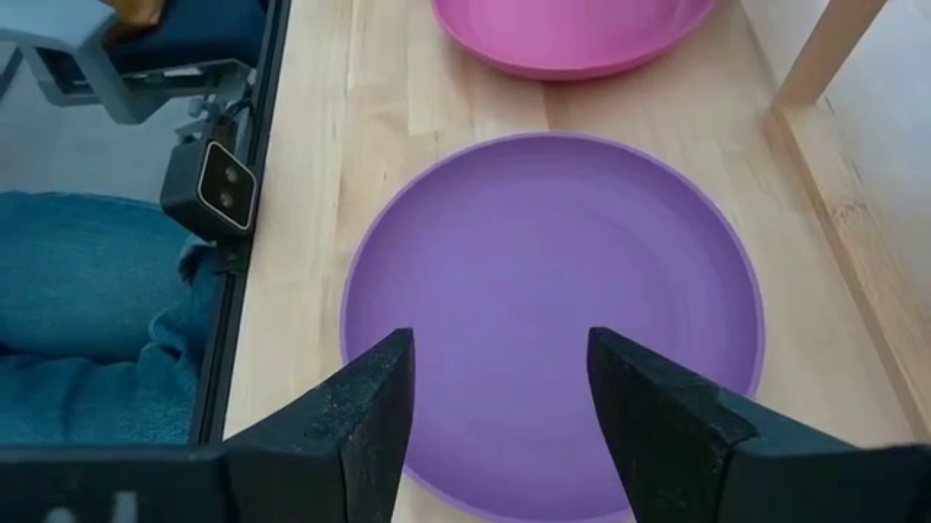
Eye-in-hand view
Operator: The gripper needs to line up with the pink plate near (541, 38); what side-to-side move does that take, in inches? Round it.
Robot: right: 2 inches
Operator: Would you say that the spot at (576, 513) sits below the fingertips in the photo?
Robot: yes
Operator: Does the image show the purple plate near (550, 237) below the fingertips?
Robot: no
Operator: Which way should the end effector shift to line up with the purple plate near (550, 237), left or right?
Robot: right
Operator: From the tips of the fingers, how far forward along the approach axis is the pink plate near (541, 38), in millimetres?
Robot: 266 millimetres
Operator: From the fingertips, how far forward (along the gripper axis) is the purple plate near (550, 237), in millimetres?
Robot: 153 millimetres
